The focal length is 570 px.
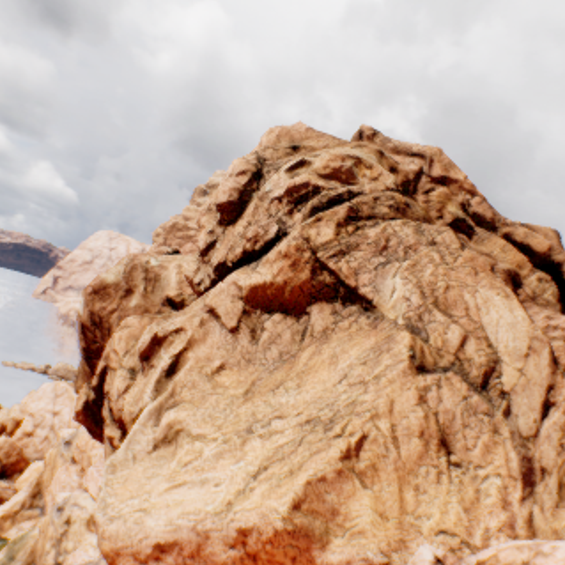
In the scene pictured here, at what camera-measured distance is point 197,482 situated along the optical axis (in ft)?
74.7

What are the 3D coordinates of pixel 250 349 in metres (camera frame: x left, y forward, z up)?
(1.50, 27.56, -3.11)

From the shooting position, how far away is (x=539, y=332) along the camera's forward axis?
1159 inches

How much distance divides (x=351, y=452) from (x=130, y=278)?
86.5 feet

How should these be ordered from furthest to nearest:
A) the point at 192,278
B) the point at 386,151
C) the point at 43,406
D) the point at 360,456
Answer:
the point at 43,406, the point at 386,151, the point at 192,278, the point at 360,456

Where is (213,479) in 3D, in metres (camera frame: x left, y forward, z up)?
(2.64, 22.79, -7.47)

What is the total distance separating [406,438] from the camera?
2360 cm

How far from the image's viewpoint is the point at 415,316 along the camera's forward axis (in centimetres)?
2737

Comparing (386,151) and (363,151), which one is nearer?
(363,151)

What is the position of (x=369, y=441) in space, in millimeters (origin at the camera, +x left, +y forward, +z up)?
(-3447, 23122, -6179)

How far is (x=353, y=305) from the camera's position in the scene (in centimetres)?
2846

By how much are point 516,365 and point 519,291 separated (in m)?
7.16

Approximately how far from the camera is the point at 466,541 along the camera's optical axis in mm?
22420

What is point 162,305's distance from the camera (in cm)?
3677

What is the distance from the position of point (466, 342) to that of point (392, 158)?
45.5 ft

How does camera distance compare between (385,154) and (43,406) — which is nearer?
(385,154)

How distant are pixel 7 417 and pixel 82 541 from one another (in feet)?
89.2

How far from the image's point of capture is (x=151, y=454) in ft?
80.4

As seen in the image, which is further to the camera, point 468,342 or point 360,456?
point 468,342

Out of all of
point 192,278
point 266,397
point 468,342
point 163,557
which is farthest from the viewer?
point 192,278

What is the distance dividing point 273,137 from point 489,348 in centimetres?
1766

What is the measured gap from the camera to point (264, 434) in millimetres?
24072

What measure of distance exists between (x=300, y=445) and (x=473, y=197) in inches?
828
